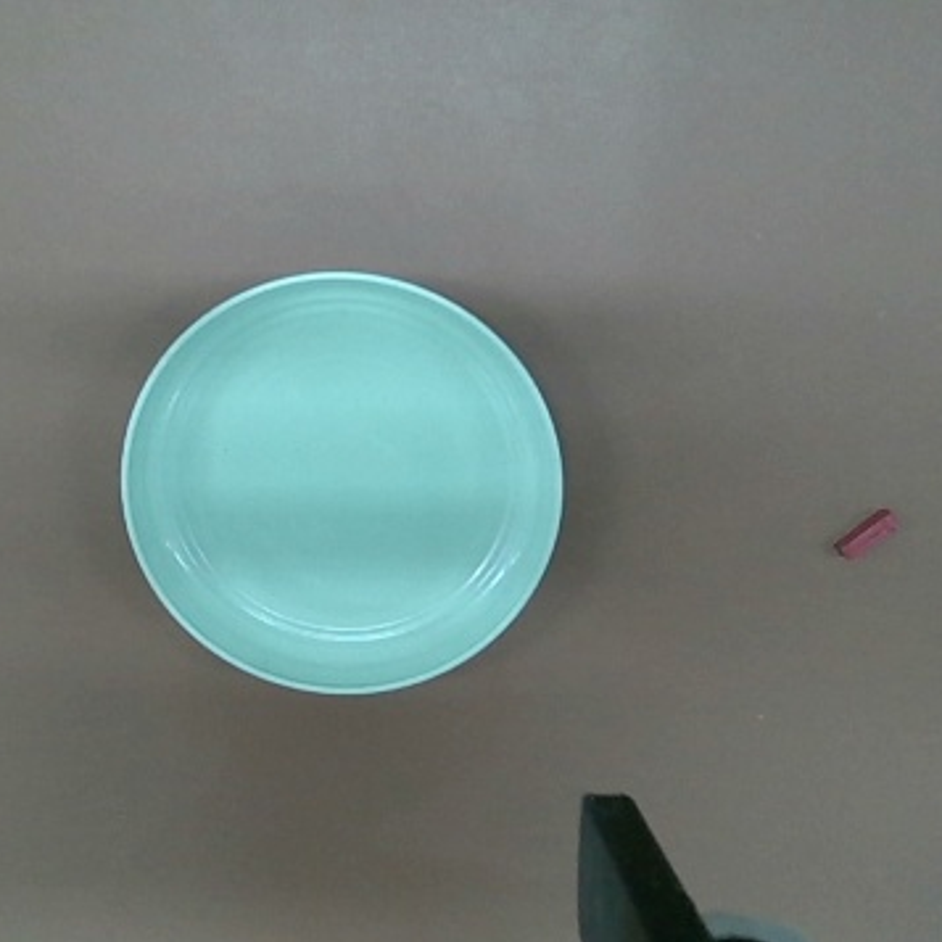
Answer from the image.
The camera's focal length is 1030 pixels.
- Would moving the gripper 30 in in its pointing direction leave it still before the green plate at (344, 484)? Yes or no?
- no
